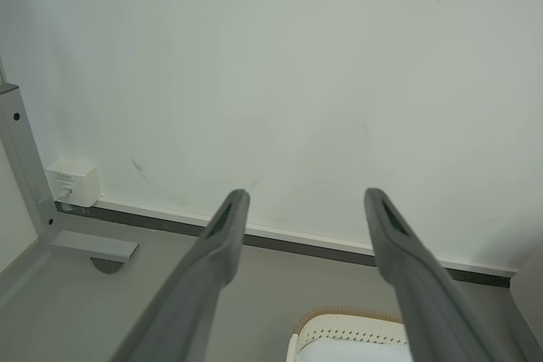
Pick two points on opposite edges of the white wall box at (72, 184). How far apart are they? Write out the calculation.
Actual span ≈ 10.3 cm
Opposite edges: (71, 204), (75, 159)
Span in the image = √((75 − 71)² + (204 − 159)²) = 45 px
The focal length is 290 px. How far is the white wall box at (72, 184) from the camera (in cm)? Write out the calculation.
Distance = focal length × actual span / span in the image = 290 × 10.3 / 45 = 66.4 cm
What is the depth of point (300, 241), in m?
0.721
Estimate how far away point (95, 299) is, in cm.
55.3
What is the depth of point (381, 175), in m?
0.625
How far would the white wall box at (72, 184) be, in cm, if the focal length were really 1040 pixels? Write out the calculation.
Distance = focal length × actual span / span in the image = 1040 × 10.3 / 45 = 238.0 cm
